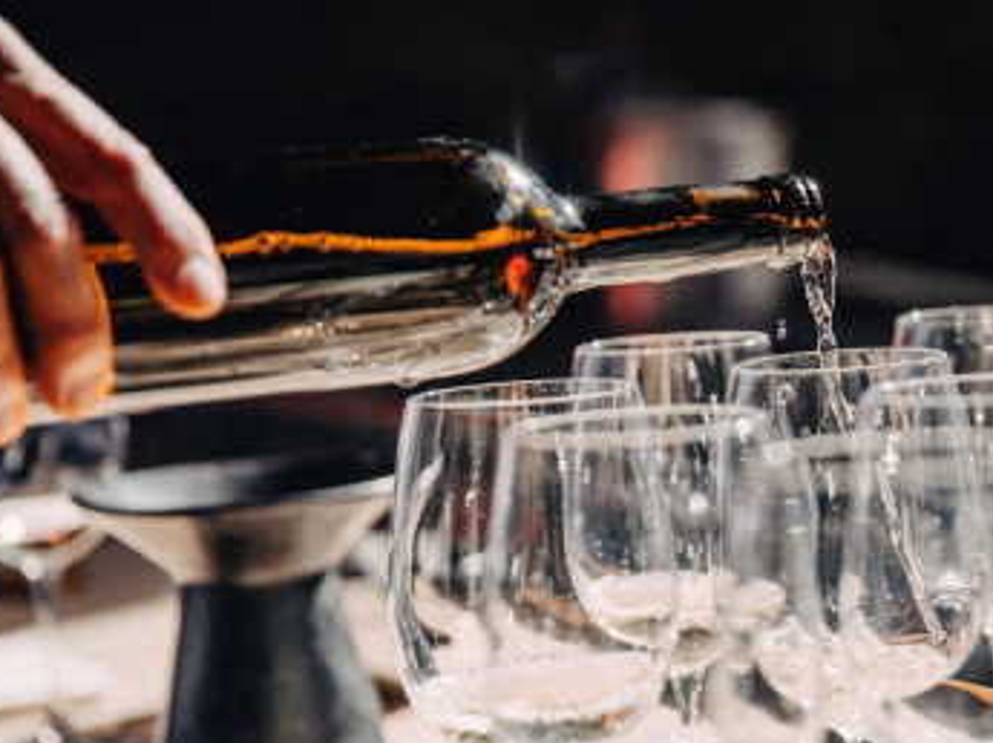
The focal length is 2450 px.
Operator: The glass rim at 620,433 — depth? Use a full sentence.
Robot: In this image, the depth of the glass rim at 620,433 is roughly 626mm.
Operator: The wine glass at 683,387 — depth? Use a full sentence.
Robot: In this image, the depth of the wine glass at 683,387 is roughly 804mm.
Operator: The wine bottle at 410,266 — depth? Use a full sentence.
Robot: In this image, the depth of the wine bottle at 410,266 is roughly 754mm.
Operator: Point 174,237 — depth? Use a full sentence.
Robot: In this image, the depth of point 174,237 is roughly 671mm.
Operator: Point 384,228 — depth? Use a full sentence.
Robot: In this image, the depth of point 384,228 is roughly 747mm.
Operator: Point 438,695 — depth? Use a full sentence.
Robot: In this image, the depth of point 438,695 is roughly 654mm.
